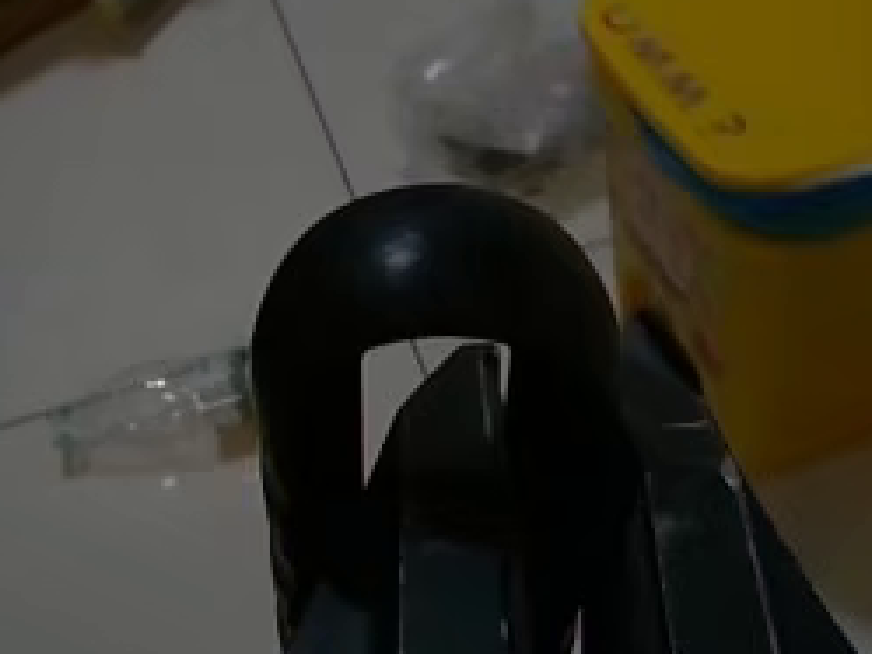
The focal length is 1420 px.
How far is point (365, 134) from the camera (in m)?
1.127
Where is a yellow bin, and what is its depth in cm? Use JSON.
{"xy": [824, 106], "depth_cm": 75.5}
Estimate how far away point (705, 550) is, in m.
0.078
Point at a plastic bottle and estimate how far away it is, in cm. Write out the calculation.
Location: (176, 414)
Edge pixels: (144, 369), (164, 469)
Size in the image = √((164 − 144)² + (469 − 369)²) = 102 px
Real size ≈ 7.2 cm
Distance from the camera = focal length × real size ÷ size in the image = 1420 × 7.2 ÷ 102 = 100.2 cm
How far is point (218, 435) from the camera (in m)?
0.946
